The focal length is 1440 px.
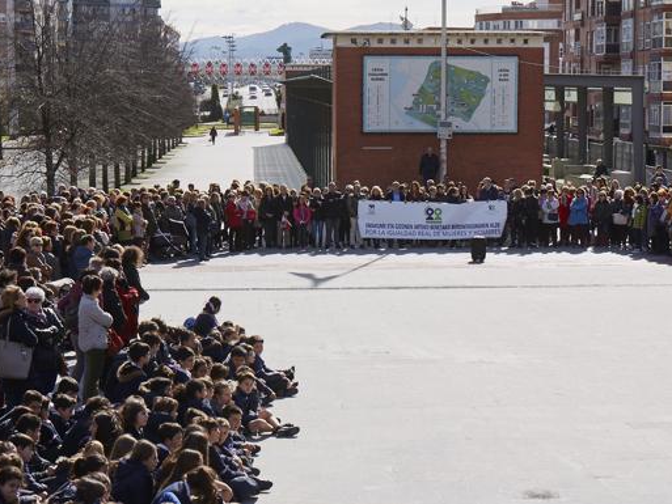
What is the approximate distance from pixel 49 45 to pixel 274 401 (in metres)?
29.3

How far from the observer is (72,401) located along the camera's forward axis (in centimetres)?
1333

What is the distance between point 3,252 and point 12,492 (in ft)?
47.9

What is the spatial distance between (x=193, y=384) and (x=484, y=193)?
23100mm

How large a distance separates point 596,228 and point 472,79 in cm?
1008

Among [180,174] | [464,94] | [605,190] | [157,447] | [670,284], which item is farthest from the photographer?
[180,174]

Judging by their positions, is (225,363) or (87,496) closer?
(87,496)

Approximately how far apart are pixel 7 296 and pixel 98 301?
1.81 m

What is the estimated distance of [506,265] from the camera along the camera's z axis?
32.4m

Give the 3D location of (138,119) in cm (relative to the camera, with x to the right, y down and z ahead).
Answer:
(-693, -464, 5062)

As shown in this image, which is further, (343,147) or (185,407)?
(343,147)

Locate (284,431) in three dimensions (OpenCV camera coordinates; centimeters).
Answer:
(-56, 196, 1571)

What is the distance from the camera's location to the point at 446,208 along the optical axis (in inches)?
1389

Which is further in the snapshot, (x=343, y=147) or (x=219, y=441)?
(x=343, y=147)

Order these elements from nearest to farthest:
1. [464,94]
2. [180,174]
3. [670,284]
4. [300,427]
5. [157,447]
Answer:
[157,447] < [300,427] < [670,284] < [464,94] < [180,174]

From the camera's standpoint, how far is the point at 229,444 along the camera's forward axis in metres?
13.5

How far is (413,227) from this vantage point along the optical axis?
35442 mm

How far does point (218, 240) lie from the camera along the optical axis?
34803 millimetres

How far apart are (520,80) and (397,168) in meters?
4.70

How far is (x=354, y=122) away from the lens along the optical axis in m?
44.2

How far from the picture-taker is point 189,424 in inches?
487

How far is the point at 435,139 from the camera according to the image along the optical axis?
4430 centimetres

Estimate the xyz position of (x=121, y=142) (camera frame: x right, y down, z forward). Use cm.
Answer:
(-721, -370, 4850)
